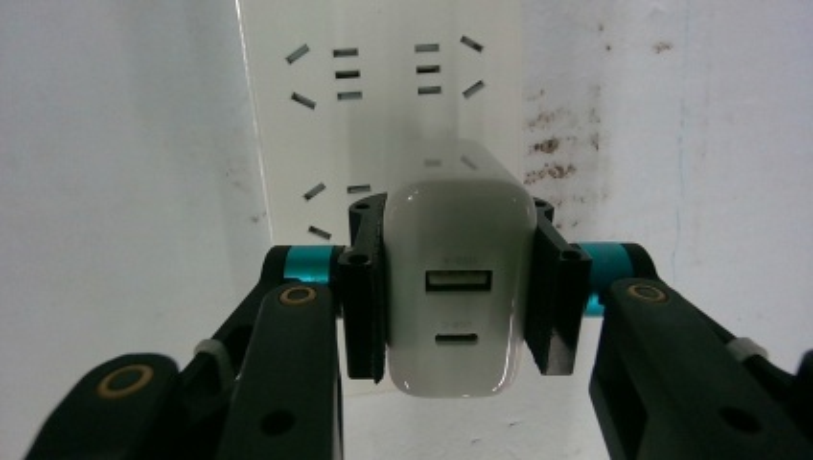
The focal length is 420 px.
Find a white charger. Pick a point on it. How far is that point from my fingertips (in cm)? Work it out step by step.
Where the fingertips would meet: at (438, 261), depth: about 11.2 cm
White charger: at (459, 211), depth: about 8.5 cm
Ahead = object depth - fingertip depth = 8.5 - 11.2 = -2.7 cm
Right of the fingertips: about 0.2 cm
Down from the fingertips: about -1.2 cm
Total distance = sqrt(ahead^2 + right^2 + down^2) = sqrt((-2.7)^2 + 0.2^2 + (-1.2)^2) = 3.0 cm
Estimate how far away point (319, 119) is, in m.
0.129
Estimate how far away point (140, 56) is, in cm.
14.4
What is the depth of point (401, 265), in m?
0.089
